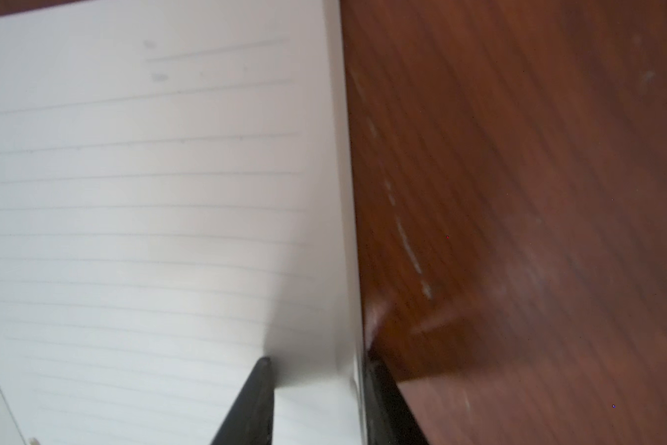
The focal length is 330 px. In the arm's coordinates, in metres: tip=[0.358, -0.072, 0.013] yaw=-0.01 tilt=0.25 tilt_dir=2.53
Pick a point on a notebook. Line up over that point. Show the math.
Notebook: at (115, 139)
Spot straight below the gripper: (329, 373)
Offset right in the image ≈ -0.058 m
Offset up in the image ≈ 0.061 m
Image right, in the arm's axes = (cos(yaw), sin(yaw)) = (cos(-0.01), sin(-0.01)) = (1.000, -0.010)
Image up, in the arm's axes = (-sin(yaw), cos(yaw)) = (0.010, 1.000)
Move = offset right × image right + offset up × image up = -0.058 × (1.000, -0.010) + 0.061 × (0.010, 1.000) = (-0.057, 0.062) m
New position = tip + move = (0.358, -0.072) + (-0.057, 0.062) = (0.301, -0.010) m
Length of the move = √((-0.057)² + 0.062²) = 0.084 m
Lined up before moving (within 0.02 m)? 0.084 ≥ 0.02, so no
